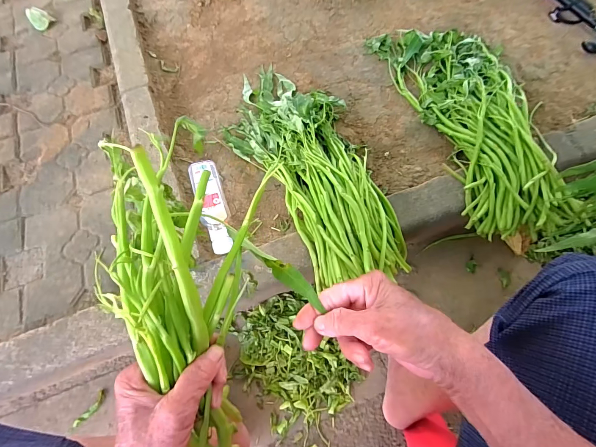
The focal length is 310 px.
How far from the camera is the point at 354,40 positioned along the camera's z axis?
881 mm

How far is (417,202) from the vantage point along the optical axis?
64.9 cm

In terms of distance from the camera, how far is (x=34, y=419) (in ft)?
2.07

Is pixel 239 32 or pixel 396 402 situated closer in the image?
pixel 396 402

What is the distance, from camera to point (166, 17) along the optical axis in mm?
948

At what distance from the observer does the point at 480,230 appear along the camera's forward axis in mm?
632

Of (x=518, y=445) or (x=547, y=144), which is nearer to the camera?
(x=518, y=445)

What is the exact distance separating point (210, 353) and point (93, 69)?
3.165 ft

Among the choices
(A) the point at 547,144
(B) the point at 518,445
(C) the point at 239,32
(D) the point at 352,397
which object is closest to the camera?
(B) the point at 518,445

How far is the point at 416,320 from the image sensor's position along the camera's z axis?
0.23 metres

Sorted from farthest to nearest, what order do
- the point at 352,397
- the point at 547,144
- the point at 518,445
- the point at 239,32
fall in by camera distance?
1. the point at 239,32
2. the point at 547,144
3. the point at 352,397
4. the point at 518,445

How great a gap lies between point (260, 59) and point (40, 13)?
700 millimetres

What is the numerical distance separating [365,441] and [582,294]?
491 millimetres

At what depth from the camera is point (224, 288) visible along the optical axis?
253mm

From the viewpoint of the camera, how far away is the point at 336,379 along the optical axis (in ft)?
2.04

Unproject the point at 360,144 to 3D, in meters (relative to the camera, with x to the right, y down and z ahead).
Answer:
(0.146, -0.184, 0.726)

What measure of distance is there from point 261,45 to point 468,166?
26.03 inches

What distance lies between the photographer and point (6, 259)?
662 mm

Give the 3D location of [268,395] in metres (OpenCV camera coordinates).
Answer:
(-0.059, 0.344, 0.621)

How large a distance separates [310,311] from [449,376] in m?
0.12

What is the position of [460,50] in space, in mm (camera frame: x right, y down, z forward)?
(424, -452, 814)

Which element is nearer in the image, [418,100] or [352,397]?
[352,397]

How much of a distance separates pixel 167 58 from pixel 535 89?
99.7cm
